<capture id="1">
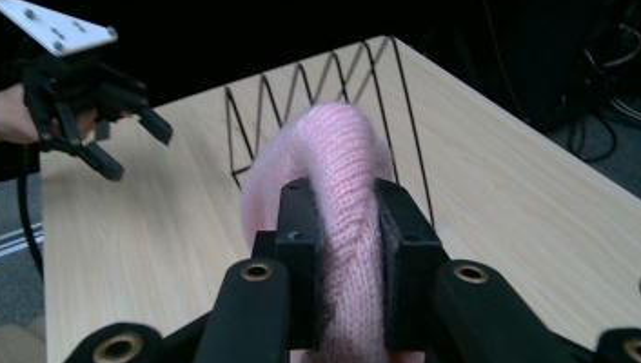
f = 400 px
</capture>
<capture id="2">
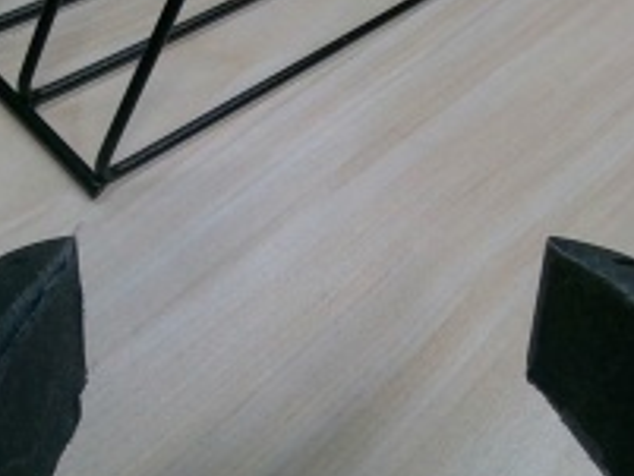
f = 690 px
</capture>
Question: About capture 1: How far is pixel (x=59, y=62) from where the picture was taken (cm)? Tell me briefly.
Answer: Roughly 33.2 cm.

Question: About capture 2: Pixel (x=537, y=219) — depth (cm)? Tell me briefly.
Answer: Looks like 20.2 cm.

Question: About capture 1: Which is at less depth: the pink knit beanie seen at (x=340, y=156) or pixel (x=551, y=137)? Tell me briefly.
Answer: Going with the pink knit beanie seen at (x=340, y=156).

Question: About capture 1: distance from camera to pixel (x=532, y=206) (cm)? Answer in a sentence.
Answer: It's roughly 44.3 cm from the lens.

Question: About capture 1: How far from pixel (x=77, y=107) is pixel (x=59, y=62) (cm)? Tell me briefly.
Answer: ~5.9 cm

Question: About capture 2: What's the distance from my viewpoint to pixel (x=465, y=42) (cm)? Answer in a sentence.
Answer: It's roughly 24.1 cm from the lens.

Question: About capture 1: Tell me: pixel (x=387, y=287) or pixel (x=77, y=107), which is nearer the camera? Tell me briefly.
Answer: Looks like pixel (x=387, y=287).

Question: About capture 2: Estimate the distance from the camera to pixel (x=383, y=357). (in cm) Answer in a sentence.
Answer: It's 16.5 cm away.

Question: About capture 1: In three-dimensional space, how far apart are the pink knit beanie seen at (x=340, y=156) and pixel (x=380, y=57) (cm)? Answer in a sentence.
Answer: I get 61.5 cm.

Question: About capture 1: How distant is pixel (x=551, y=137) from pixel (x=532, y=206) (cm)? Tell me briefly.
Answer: About 132.1 cm, straight-line.

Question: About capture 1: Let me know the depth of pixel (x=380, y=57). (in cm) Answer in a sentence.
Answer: I'd estimate 66.7 cm.

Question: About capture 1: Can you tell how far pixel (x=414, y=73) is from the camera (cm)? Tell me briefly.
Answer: 62.9 cm.

